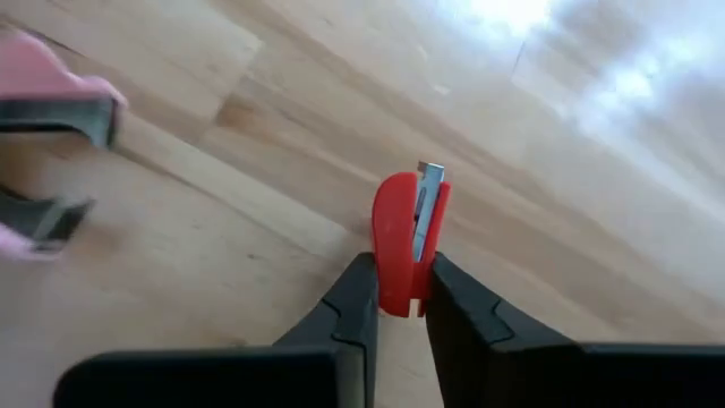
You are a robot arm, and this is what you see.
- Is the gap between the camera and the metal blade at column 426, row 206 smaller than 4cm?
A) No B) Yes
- A
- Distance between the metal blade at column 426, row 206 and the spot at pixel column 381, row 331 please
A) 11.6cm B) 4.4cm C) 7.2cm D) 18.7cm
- B
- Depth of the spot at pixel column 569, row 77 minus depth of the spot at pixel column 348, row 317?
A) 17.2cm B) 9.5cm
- B
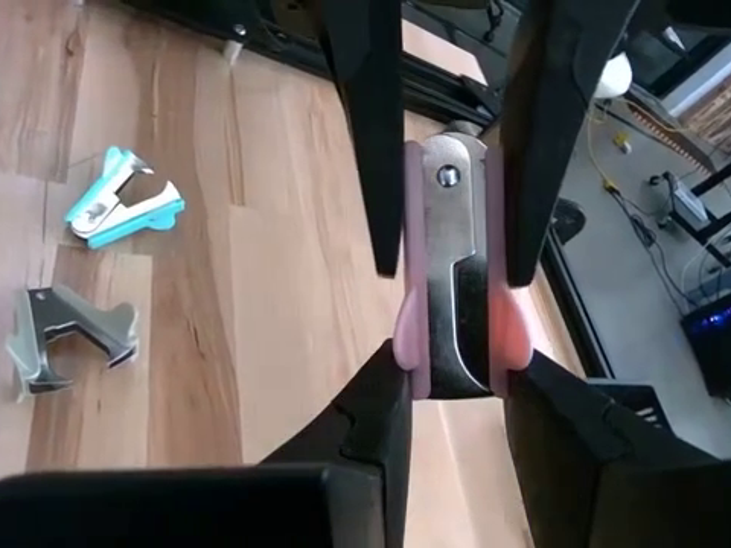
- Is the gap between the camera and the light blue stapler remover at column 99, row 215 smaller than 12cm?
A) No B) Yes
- A
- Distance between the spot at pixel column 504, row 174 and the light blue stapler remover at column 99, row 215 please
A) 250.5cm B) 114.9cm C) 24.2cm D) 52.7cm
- C
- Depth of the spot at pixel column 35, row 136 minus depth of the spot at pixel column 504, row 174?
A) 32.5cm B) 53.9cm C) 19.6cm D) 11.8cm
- C
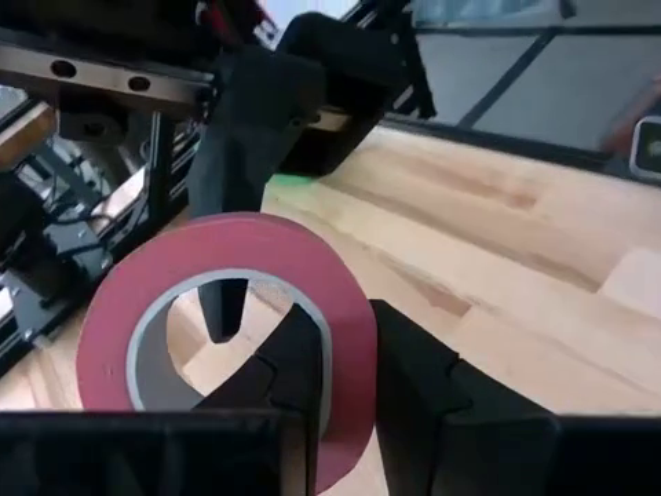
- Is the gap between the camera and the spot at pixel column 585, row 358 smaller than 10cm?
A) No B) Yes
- A
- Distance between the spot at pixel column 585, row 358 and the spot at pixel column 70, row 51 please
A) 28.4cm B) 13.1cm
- A
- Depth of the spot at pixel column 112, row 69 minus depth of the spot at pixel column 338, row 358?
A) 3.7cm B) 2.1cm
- A
